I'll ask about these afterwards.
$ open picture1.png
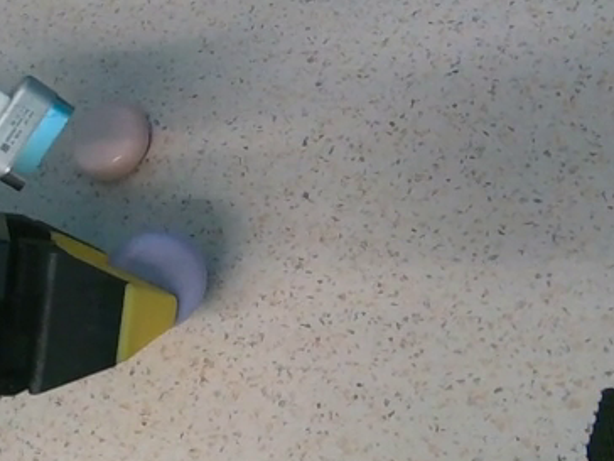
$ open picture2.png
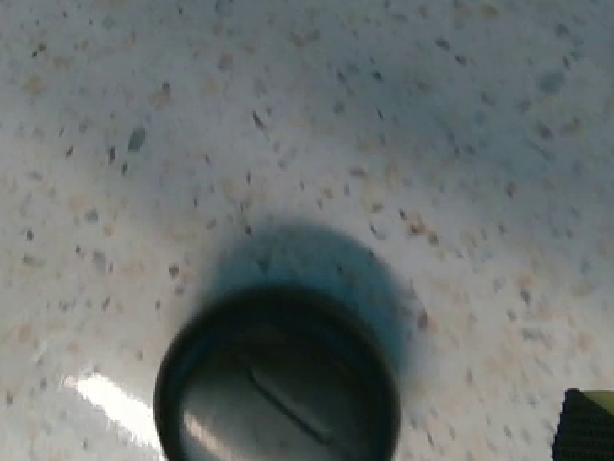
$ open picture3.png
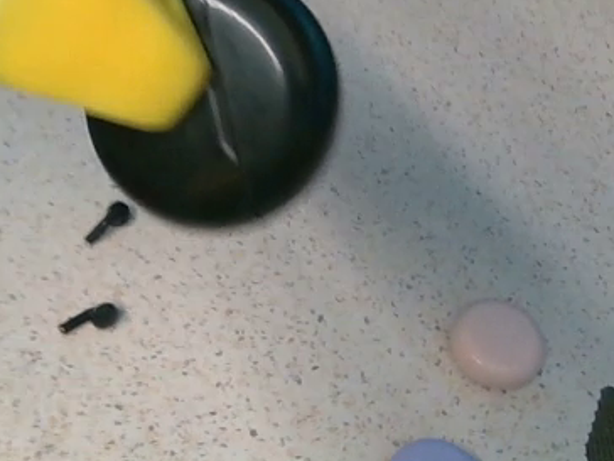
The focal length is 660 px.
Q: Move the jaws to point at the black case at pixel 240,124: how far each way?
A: left by 0.5 cm and up by 3.0 cm
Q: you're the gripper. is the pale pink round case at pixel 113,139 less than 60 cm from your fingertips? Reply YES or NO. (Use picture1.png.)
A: YES
